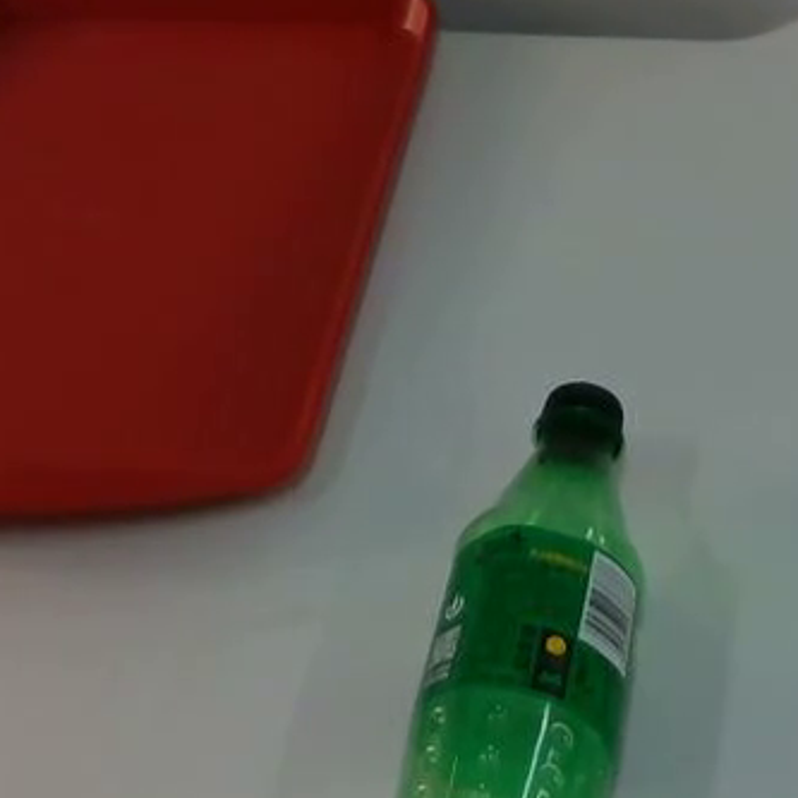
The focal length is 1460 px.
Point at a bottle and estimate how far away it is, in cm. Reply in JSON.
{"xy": [528, 674], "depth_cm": 40.5}
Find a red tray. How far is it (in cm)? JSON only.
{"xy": [111, 190], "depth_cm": 66.0}
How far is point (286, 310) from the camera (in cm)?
60.0
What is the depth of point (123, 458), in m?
0.550
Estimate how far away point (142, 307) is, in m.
0.607
